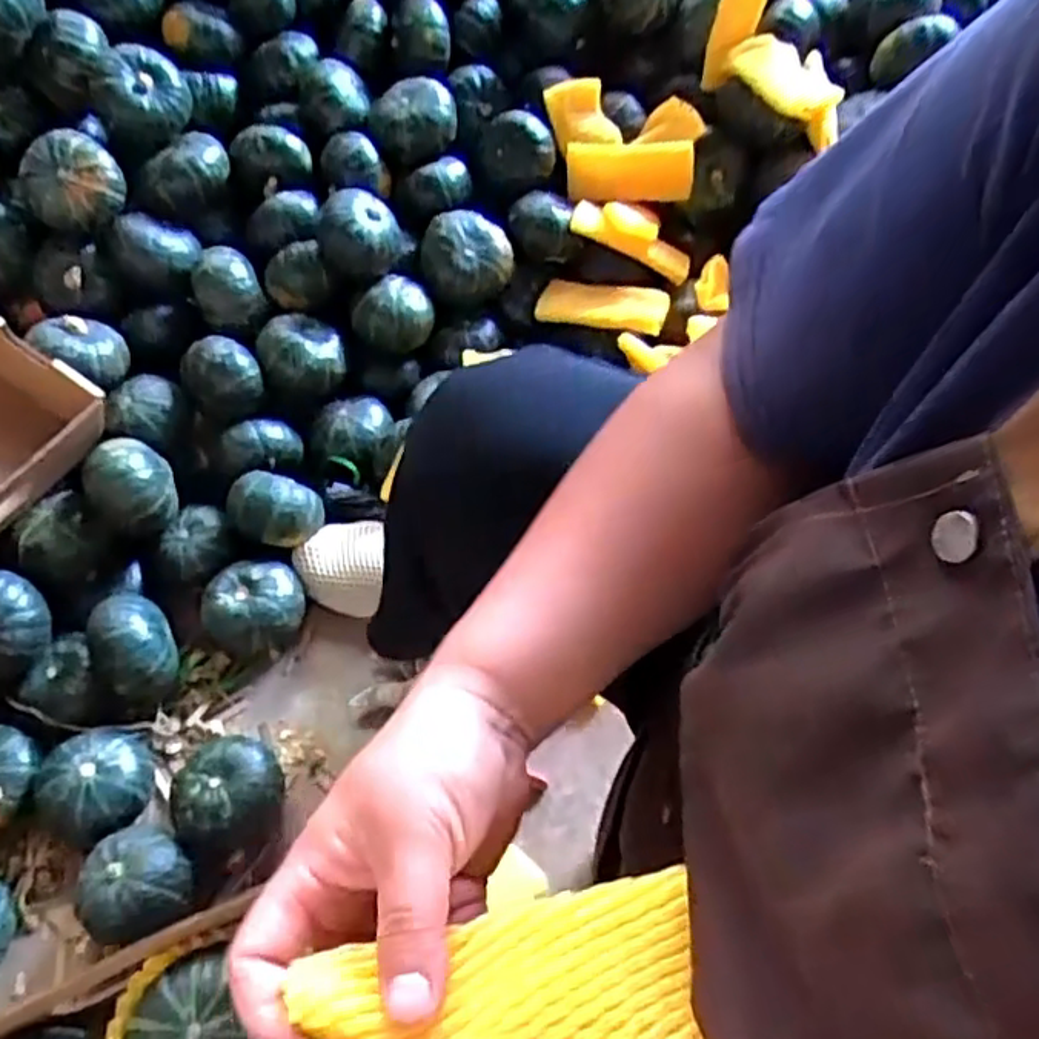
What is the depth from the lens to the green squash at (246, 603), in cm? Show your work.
Opposite edges: (199, 610), (306, 610)
Physical size parallel to the image plane ~ 10.5 cm
Apparent size = 306 - 199 = 107 px
Focal length ~ 870 px
Distance = focal length * physical size / apparent size = 870 * 10.5 / 107 = 85.4 cm
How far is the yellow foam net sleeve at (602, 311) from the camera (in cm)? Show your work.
Opposite edges: (537, 300), (667, 314)
Physical size parallel to the image plane ~ 14.5 cm
Apparent size = sqrt((667 - 537)**2 + (314 - 300)**2) = 131 px
Distance = focal length * physical size / apparent size = 870 * 14.5 / 131 = 96.3 cm
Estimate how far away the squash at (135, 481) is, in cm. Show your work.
Opposite edges: (129, 438), (130, 537)
Physical size parallel to the image plane ~ 9.6 cm
Apparent size = sqrt((130 - 129)**2 + (537 - 438)**2) = 99 px
Distance = focal length * physical size / apparent size = 870 * 9.6 / 99 = 84.4 cm
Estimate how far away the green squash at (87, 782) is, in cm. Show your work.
Opposite edges: (33, 790), (154, 789)
Physical size parallel to the image plane ~ 10.7 cm
Apparent size = sqrt((154 - 33)**2 + (790 - 789)**2) = 121 px
Distance = focal length * physical size / apparent size = 870 * 10.7 / 121 = 76.9 cm
